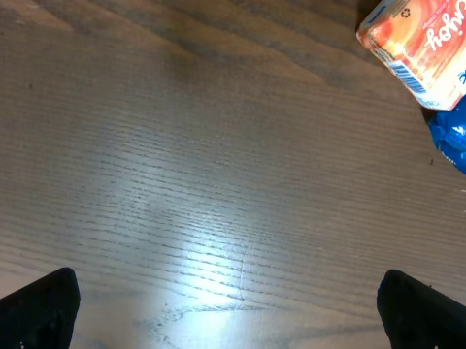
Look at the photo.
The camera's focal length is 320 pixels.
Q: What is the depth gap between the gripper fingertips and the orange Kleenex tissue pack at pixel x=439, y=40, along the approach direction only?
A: The orange Kleenex tissue pack at pixel x=439, y=40: 12 cm.
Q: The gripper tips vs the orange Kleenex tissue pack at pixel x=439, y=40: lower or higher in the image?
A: The gripper tips are lower in the image.
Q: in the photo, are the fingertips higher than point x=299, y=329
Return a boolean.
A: True.
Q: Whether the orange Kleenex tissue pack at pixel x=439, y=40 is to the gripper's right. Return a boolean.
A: true
